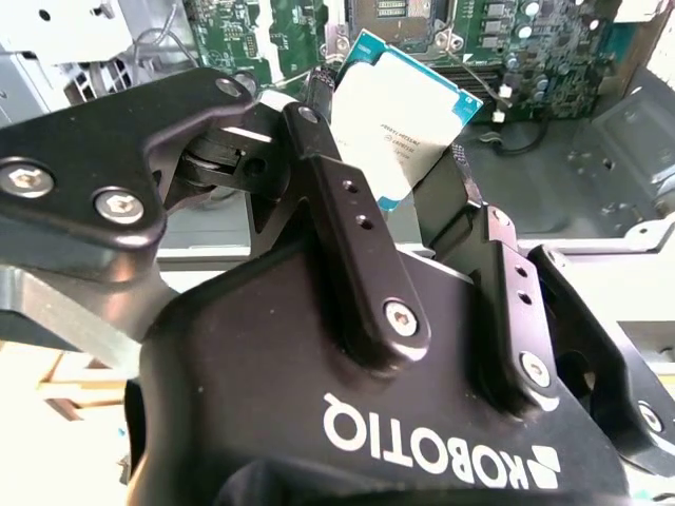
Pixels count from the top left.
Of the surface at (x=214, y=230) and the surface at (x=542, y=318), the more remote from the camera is the surface at (x=214, y=230).
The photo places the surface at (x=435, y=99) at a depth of 12.9 centimeters.
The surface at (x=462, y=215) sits 11.9 centimeters from the camera.
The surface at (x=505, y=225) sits 11.1 centimeters from the camera.
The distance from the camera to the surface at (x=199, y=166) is 9.5 centimeters.
